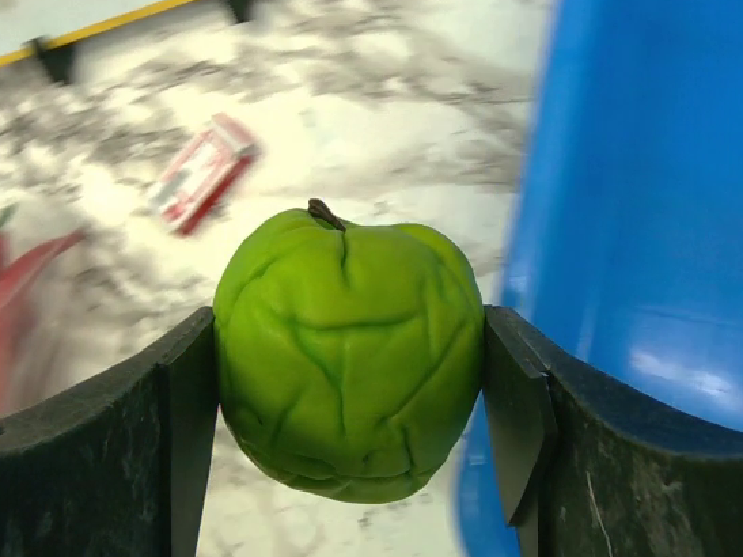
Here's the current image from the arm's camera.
[request] Looking at the green round fruit, how wide is it?
A: 1.2 inches B: 4.4 inches C: 2.3 inches
[reply] C: 2.3 inches
[request] Tell me how far into the scene the green round fruit sits, measured from the camera.
A: 6.7 inches B: 10.0 inches C: 4.6 inches
[reply] C: 4.6 inches
[request] What's the camera depth reading for the blue bin?
A: 6.5 inches B: 11.7 inches C: 3.6 inches D: 21.2 inches
[reply] B: 11.7 inches
